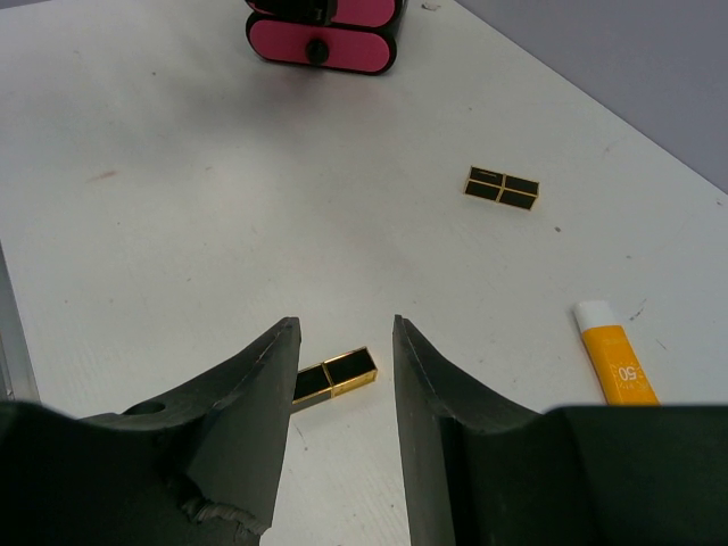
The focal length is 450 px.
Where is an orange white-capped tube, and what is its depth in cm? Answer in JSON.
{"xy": [626, 386], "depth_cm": 35.0}
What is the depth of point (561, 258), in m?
0.44
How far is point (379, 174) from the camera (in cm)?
49.0
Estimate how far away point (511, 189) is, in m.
0.46
